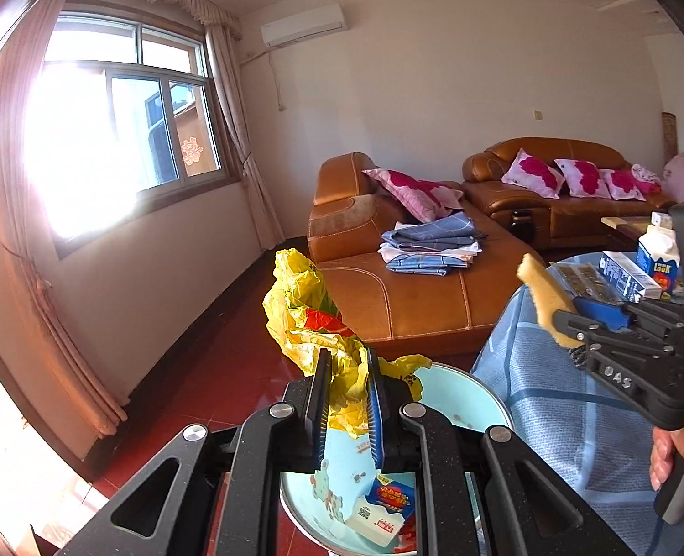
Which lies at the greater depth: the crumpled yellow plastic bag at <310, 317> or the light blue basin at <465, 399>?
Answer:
light blue basin
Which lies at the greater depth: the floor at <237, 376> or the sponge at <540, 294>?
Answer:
floor
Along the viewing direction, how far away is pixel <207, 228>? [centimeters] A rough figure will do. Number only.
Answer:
179
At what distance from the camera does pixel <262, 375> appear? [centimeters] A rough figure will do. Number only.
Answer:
118
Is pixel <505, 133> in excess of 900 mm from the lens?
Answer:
yes
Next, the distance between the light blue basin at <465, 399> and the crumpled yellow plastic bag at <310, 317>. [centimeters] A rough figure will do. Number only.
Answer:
21
